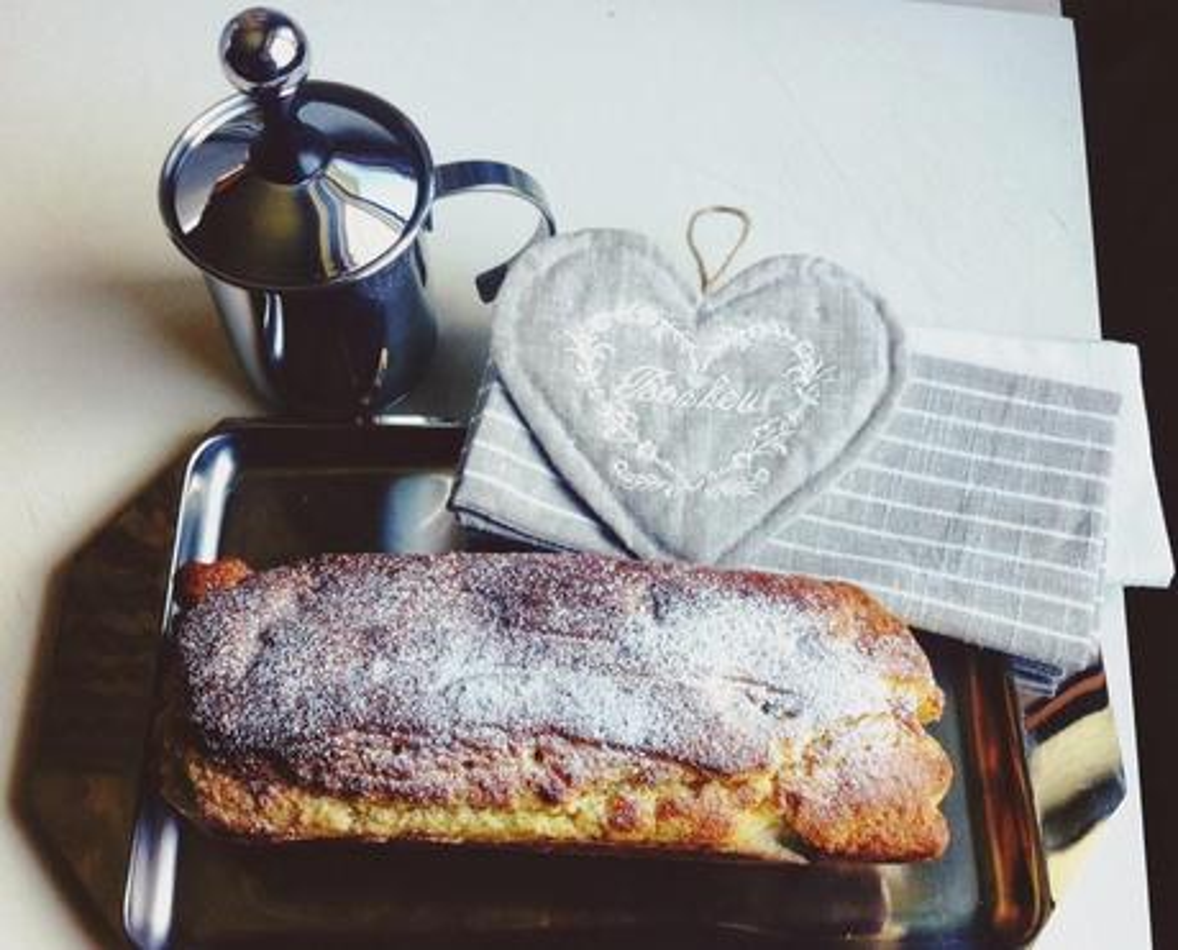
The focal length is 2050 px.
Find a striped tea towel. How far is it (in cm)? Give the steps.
Location: (897, 508)
Endpoints: (462, 482), (1107, 518)
Size in the image = sqrt((1107 - 462)**2 + (518 - 482)**2) = 646 px
Physical size ~ 23.7 cm
Distance = focal length * physical size / size in the image = 2050 * 23.7 / 646 = 75.2 cm
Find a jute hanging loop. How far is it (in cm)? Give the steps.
Location: (731, 254)
Endpoints: (702, 290), (728, 206)
Size in the image = sqrt((728 - 702)**2 + (290 - 206)**2) = 88 px
Physical size ~ 3.6 cm
Distance = focal length * physical size / size in the image = 2050 * 3.6 / 88 = 83.9 cm
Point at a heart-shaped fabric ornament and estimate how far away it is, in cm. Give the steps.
Location: (692, 385)
Endpoints: (492, 349), (882, 416)
Size in the image = sqrt((882 - 492)**2 + (416 - 349)**2) = 396 px
Physical size ~ 14.5 cm
Distance = focal length * physical size / size in the image = 2050 * 14.5 / 396 = 75.1 cm
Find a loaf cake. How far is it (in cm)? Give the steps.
Location: (554, 708)
Endpoints: (170, 684), (938, 715)
Size in the image = sqrt((938 - 170)**2 + (715 - 684)**2) = 769 px
Physical size ~ 25.7 cm
Distance = focal length * physical size / size in the image = 2050 * 25.7 / 769 = 68.5 cm
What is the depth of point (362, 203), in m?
0.717
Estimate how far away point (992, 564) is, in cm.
74.7
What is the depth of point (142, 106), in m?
0.891
